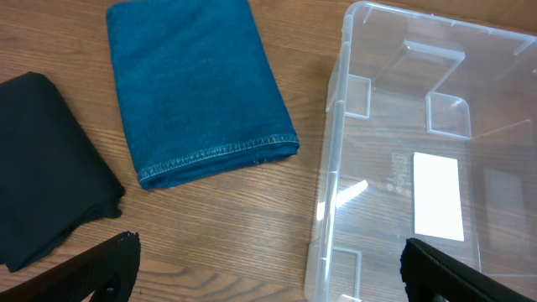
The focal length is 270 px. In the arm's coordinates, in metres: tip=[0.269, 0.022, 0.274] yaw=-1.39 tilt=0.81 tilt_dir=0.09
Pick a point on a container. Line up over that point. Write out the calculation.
Container: pixel (428, 179)
Going straight down, the gripper lands at: (246, 250)
Gap right in the image ≈ 0.270 m
Gap up in the image ≈ 0.105 m
Image right, in the arm's axes = (cos(yaw), sin(yaw)) = (cos(-1.39), sin(-1.39)) = (0.180, -0.984)
Image up, in the arm's axes = (-sin(yaw), cos(yaw)) = (0.984, 0.180)
Move = gap right * image right + gap up * image up = 0.270 * (0.180, -0.984) + 0.105 * (0.984, 0.180) = (0.152, -0.247) m
New position = tip + move = (0.269, 0.022) + (0.152, -0.247) = (0.421, -0.225) m
Length of the move = sqrt(0.152^2 + (-0.247)^2) = 0.290 m
Lined up before moving (within 0.02 m)? 0.290 >= 0.02, so no
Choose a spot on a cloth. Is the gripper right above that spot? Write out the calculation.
Cloth: pixel (207, 125)
Going straight down, the gripper lands at: (246, 250)
Gap right in the image ≈ -0.058 m
Gap up in the image ≈ 0.150 m
Image right, in the arm's axes = (cos(yaw), sin(yaw)) = (cos(-1.39), sin(-1.39)) = (0.180, -0.984)
Image up, in the arm's axes = (-sin(yaw), cos(yaw)) = (0.984, 0.180)
Move = gap right * image right + gap up * image up = -0.058 * (0.180, -0.984) + 0.150 * (0.984, 0.180) = (0.137, 0.084) m
New position = tip + move = (0.269, 0.022) + (0.137, 0.084) = (0.406, 0.106) m
Length of the move = sqrt(0.137^2 + 0.084^2) = 0.161 m
Lined up (within 0.02 m)? 0.161 >= 0.02, so no
